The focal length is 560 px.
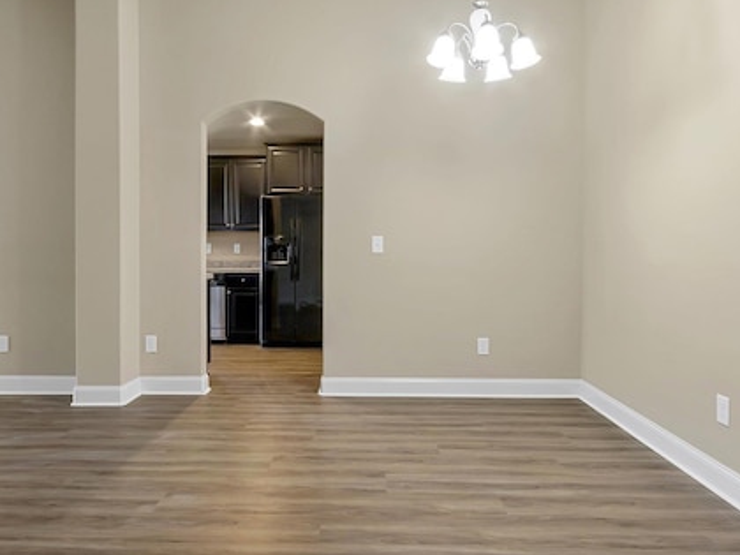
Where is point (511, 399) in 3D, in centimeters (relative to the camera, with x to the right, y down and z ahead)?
(102, 88, 416)

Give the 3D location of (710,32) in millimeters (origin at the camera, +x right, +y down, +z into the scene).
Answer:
(1567, -1131, 2577)

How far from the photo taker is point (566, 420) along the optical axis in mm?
3651

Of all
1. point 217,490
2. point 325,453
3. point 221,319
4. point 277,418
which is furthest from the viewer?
point 221,319

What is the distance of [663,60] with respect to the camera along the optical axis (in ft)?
9.82

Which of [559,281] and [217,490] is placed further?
[559,281]

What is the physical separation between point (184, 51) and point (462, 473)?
3466 mm

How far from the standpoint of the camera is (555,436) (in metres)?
3.33

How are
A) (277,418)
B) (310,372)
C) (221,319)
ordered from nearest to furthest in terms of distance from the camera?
(277,418) → (310,372) → (221,319)

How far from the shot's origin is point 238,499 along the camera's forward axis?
7.95ft

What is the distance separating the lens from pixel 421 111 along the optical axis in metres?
4.11

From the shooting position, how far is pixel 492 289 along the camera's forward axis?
4203 mm

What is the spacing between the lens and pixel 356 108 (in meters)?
4.11

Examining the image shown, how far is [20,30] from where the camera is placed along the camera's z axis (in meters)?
4.06

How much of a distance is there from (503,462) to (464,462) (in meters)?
0.19

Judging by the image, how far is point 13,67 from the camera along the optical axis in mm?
4072

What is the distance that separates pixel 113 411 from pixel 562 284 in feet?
10.8

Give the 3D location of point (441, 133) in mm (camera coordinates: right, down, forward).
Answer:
(525, -1076, 4127)

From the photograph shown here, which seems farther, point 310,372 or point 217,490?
point 310,372

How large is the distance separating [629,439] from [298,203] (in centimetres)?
422

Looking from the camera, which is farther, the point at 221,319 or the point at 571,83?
the point at 221,319

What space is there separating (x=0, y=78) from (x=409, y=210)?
10.7 feet

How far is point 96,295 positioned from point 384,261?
205cm
